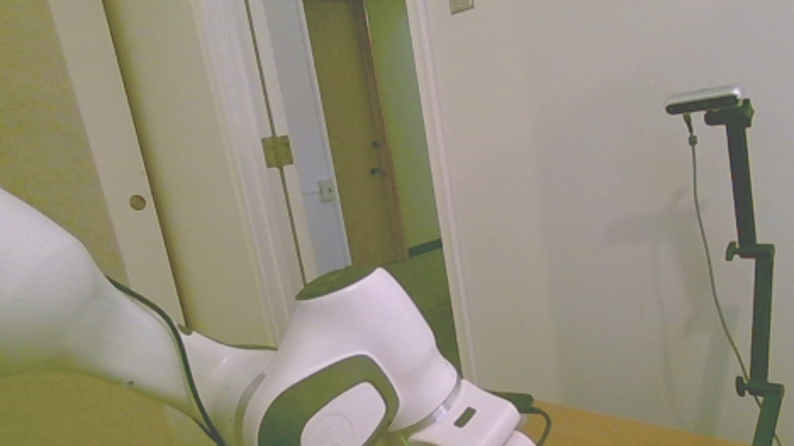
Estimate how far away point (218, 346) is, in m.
0.559
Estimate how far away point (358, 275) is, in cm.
51.4
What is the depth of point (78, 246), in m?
0.404
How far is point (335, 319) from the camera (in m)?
0.501
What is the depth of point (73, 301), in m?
0.397
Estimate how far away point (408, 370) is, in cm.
53.1
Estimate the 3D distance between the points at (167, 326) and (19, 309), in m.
0.160
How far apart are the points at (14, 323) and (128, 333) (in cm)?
13.3
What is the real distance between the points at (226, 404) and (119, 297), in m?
0.113
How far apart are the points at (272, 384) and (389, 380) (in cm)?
8.6
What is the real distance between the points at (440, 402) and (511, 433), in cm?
6.4
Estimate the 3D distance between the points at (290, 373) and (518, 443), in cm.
19.1
